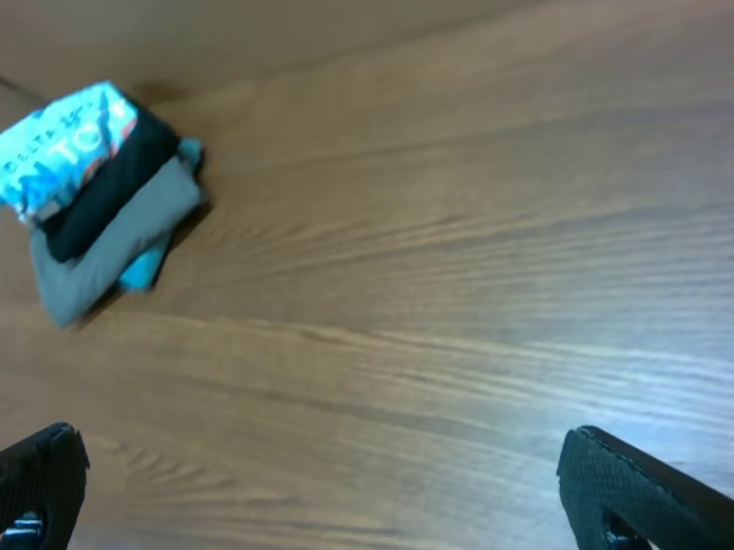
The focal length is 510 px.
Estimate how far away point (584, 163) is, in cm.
45.0
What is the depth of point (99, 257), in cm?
67.8
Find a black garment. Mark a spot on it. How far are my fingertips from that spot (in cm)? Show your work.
Where the fingertips would meet: at (320, 452), depth ≈ 9.5 cm
Black garment: at (72, 227), depth ≈ 65.9 cm
Forward = object depth - fingertip depth = 65.9 - 9.5 = 56.4 cm
Right of the fingertips ≈ -32.4 cm
Down from the fingertips ≈ -8.4 cm
Straight-line distance = sqrt(forward^2 + right^2 + down^2) = sqrt(56.4^2 + (-32.4)^2 + (-8.4)^2) = 65.6 cm
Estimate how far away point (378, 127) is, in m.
0.59
